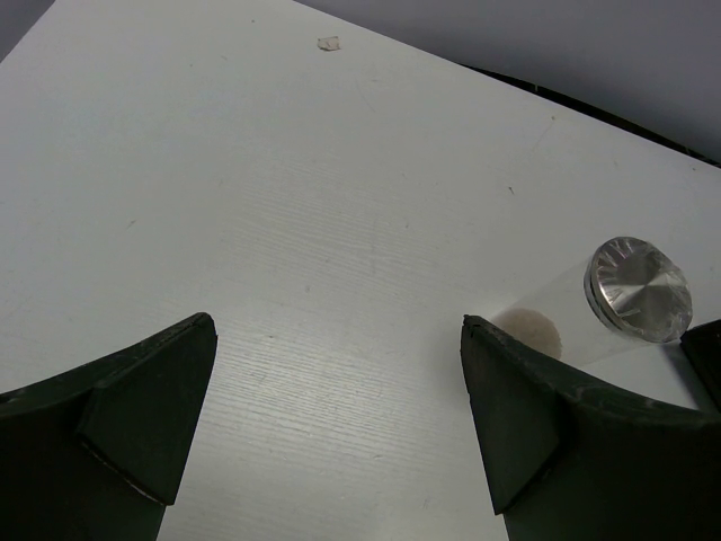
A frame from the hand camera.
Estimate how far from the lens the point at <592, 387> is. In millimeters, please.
84mm
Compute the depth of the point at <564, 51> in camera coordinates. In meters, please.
0.549m
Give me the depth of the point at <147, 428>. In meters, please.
0.100m
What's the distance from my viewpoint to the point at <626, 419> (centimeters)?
6.1cm
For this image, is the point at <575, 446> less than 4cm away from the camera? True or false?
False
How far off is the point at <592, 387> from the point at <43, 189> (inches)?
16.3in
